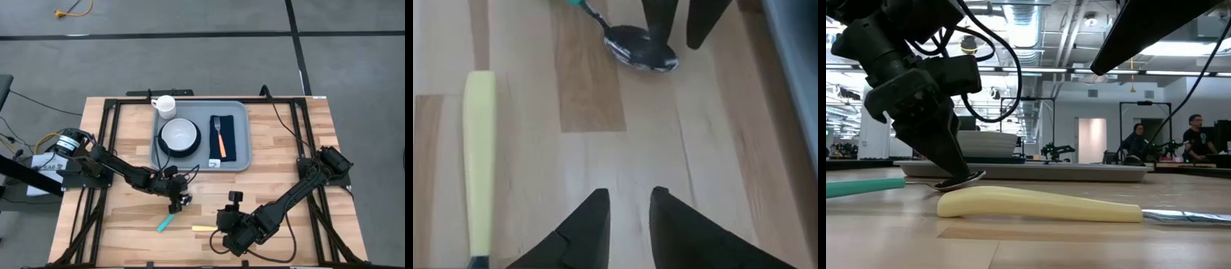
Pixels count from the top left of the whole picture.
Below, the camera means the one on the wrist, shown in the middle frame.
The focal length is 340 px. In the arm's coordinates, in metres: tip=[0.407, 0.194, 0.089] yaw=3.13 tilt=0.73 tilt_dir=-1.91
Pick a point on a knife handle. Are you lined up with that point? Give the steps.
Knife handle: at (479, 157)
Spot straight below the gripper: (566, 225)
Offset right in the picture ~ -0.054 m
Offset up in the picture ~ 0.036 m
Picture right, in the arm's axes = (cos(yaw), sin(yaw)) = (cos(3.13), sin(3.13)) = (-1.000, 0.012)
Picture up, in the arm's axes = (-sin(yaw), cos(yaw)) = (-0.012, -1.000)
Move = offset right * picture right + offset up * picture up = -0.054 * (-1.000, 0.012) + 0.036 * (-0.012, -1.000) = (0.054, -0.037) m
Goal = tip + move = (0.407, 0.194) + (0.054, -0.037) = (0.461, 0.157) m
Length of the move = sqrt(0.054**2 + (-0.037)**2) = 0.065 m
Lined up (within 0.02 m)? 0.065 >= 0.02, so no
